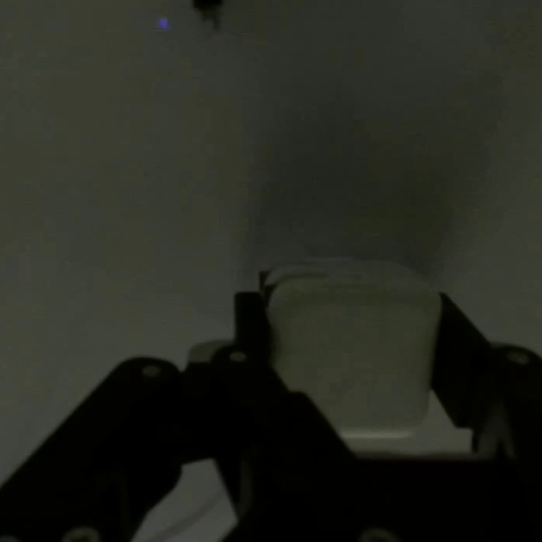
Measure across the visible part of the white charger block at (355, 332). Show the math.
Actual size ≈ 4.9 cm
Opposite edges: (350, 261), (364, 440)
Apparent size = √((364 − 350)² + (440 − 261)²) = 180 px
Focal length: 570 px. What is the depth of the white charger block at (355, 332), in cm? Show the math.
Depth = focal length × actual size ÷ apparent size = 570 × 4.9 ÷ 180 = 15.5 cm
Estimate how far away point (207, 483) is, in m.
0.21
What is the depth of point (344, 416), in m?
0.15
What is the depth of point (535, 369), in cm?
12.1
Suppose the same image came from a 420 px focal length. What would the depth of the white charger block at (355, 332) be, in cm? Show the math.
Depth = focal length × actual size ÷ apparent size = 420 × 4.9 ÷ 180 = 11.4 cm
